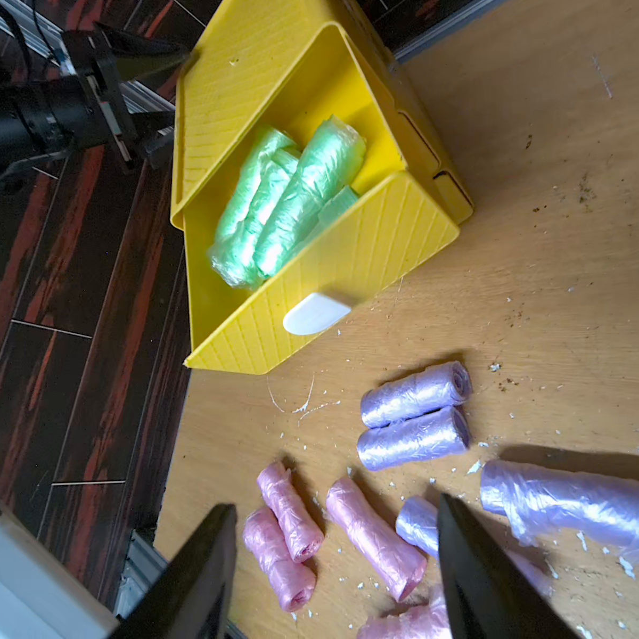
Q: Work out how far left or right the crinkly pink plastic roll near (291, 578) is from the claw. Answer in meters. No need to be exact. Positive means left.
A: +0.04
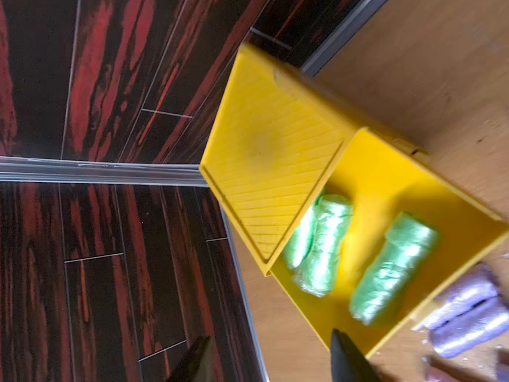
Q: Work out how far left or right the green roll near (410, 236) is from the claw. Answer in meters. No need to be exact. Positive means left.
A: -0.12
